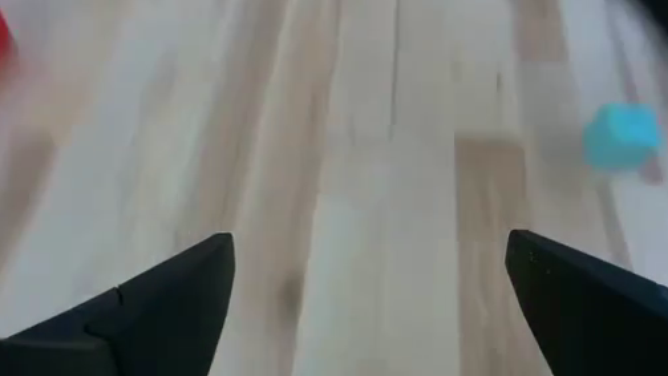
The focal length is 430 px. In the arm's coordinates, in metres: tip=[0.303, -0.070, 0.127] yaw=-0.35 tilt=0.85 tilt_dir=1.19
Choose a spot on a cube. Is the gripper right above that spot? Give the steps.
Cube: pixel (622, 137)
Going straight down, the gripper lands at: (341, 338)
Error right in the picture ≈ 0.169 m
Error up in the picture ≈ 0.109 m
Picture right, in the arm's axes = (cos(yaw), sin(yaw)) = (cos(-0.35), sin(-0.35)) = (0.939, -0.343)
Picture up, in the arm's axes = (-sin(yaw), cos(yaw)) = (0.343, 0.939)
Move = error right · picture right + error up · picture up = 0.169 · (0.939, -0.343) + 0.109 · (0.343, 0.939) = (0.196, 0.044) m
Target = tip + move = (0.303, -0.070) + (0.196, 0.044) = (0.499, -0.026) m
Length of the move = √(0.196² + 0.044²) = 0.201 m
Lined up (within 0.02 m)? 0.201 ≥ 0.02, so no
